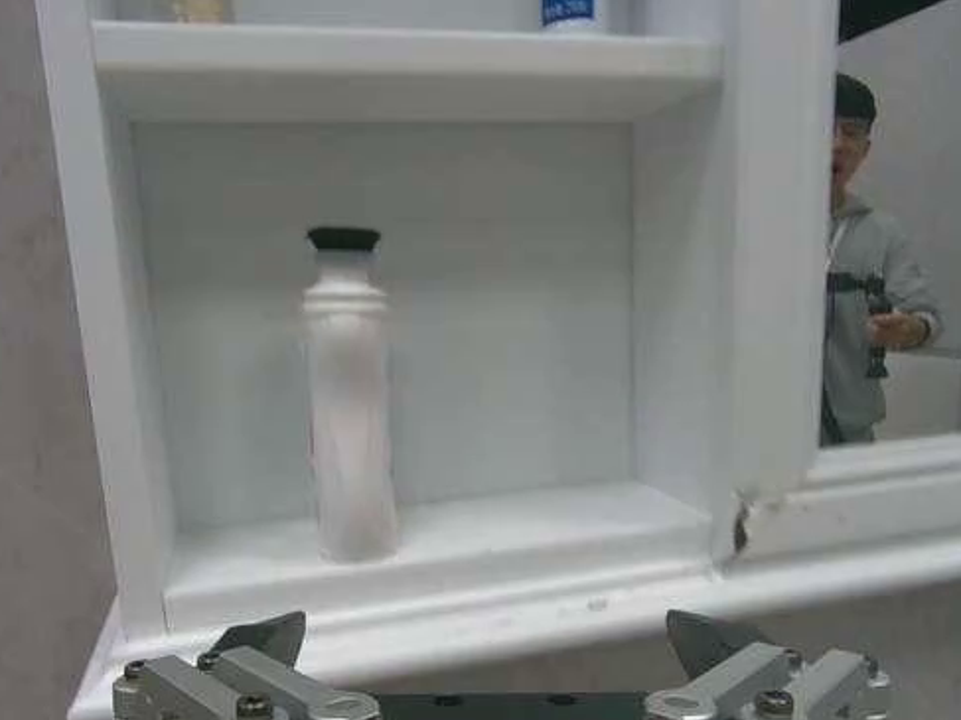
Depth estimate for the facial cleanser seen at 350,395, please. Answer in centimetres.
34.3 cm

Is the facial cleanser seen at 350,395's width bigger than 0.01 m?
yes

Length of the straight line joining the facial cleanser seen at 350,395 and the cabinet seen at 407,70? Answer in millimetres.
137 mm

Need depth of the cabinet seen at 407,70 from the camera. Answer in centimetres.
32.0 cm

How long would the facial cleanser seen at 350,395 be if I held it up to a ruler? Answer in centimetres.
14.9 cm

